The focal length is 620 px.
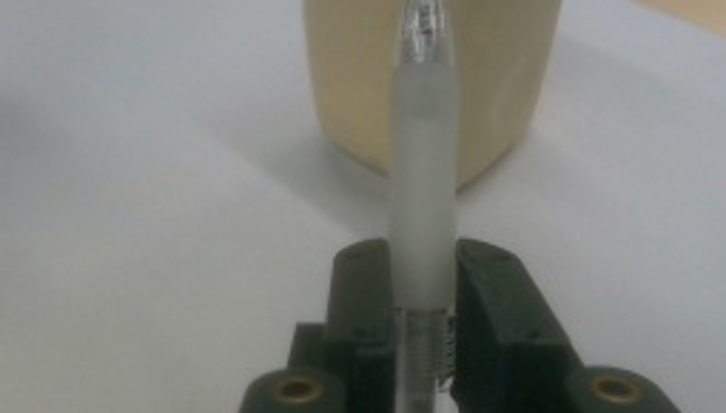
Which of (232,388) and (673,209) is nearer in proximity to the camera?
(232,388)

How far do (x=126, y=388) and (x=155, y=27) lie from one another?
0.234m

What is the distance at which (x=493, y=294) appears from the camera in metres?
0.084

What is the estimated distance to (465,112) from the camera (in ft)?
0.771

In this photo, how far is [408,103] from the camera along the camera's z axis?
0.087 m

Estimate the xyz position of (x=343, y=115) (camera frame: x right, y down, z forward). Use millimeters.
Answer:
(-9, -39, 269)

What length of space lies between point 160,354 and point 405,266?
0.162 m

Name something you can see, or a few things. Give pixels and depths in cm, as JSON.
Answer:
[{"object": "frosted pen", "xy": [419, 175], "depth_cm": 8.8}]

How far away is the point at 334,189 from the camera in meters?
0.278

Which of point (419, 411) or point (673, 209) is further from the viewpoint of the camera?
point (673, 209)

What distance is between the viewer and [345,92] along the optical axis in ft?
0.848

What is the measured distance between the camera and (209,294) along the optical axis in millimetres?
241

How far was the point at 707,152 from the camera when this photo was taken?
0.290m

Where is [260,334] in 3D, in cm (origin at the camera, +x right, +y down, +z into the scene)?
(-3.8, 4.8, 22.9)

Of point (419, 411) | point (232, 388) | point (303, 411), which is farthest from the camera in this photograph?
point (232, 388)

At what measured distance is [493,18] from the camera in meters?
0.210

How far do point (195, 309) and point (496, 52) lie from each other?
0.482 feet

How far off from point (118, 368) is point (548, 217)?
18.2 cm
